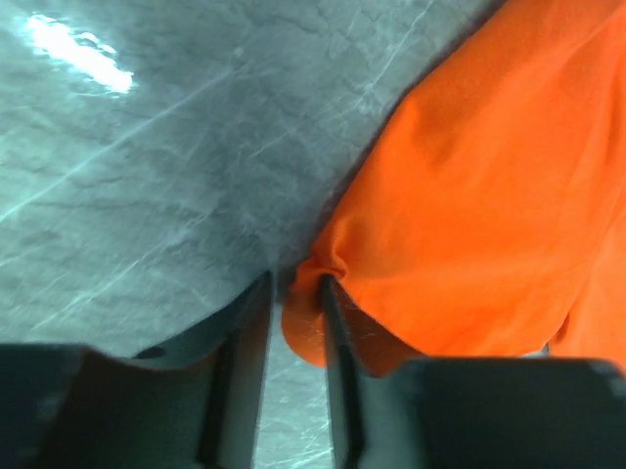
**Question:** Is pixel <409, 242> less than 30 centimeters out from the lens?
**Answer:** Yep

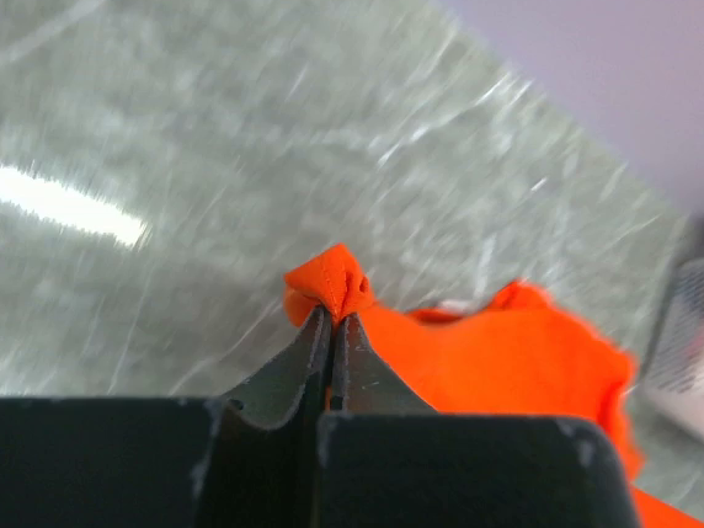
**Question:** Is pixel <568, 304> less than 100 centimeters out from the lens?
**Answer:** Yep

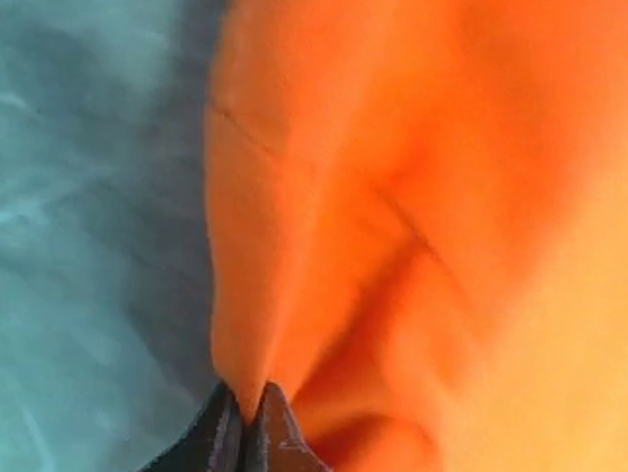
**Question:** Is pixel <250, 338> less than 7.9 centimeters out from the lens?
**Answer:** Nope

